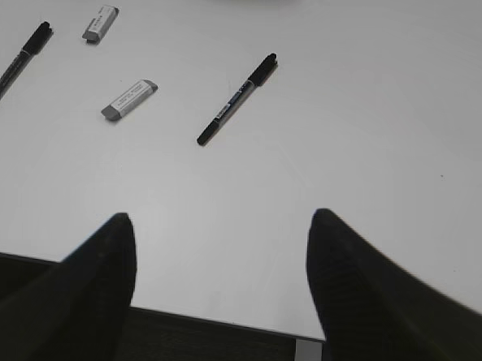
<question>If someone looks at this photo as it is, which side, right or left, should they search for the eraser?</question>
<answer>left</answer>
<question>In a per-half count of items, which half's total, left or right, does the eraser not add to?</question>
<answer>right</answer>
